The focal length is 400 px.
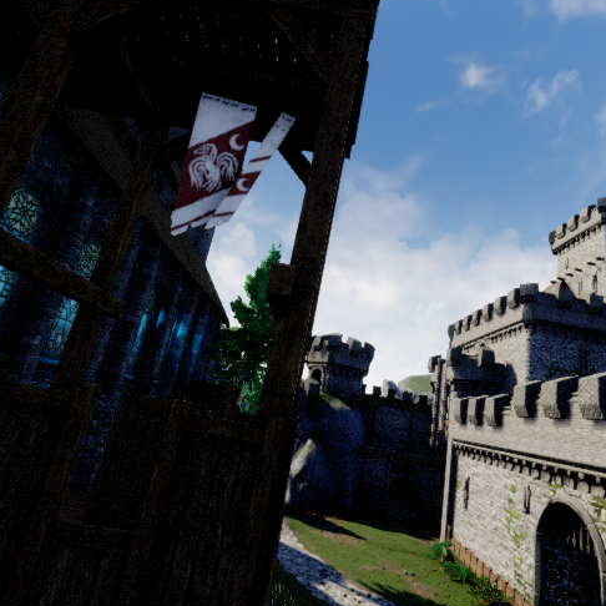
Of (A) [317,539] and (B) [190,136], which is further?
(A) [317,539]

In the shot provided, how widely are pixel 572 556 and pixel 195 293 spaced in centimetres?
2449

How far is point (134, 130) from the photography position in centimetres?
1912

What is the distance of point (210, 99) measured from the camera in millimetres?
7665

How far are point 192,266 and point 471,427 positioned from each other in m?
23.8

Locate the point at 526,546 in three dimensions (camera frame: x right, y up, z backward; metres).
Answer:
(12.46, -13.50, -21.80)

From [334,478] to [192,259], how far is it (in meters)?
26.4

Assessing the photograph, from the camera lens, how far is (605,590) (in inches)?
622

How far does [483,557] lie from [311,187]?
30.9 metres

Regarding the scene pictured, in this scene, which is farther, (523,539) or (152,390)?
(523,539)

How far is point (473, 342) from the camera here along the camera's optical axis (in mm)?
48721

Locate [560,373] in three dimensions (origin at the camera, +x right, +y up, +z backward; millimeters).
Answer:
(23781, -6456, -35478)

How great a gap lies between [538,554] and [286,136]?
2420 centimetres

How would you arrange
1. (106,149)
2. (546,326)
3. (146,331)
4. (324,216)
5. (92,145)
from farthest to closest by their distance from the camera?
(546,326)
(146,331)
(106,149)
(92,145)
(324,216)

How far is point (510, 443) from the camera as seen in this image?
79.8 ft

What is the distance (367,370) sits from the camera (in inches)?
1914

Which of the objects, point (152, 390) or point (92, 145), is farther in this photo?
point (152, 390)

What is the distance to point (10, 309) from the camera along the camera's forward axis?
389 inches

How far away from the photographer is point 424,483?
133ft

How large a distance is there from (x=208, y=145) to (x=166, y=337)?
14.3m

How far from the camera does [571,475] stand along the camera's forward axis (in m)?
18.7

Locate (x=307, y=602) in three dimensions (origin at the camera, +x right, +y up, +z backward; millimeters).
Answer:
(268, -14065, -19264)

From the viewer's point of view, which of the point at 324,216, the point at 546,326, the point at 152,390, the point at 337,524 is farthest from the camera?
the point at 546,326
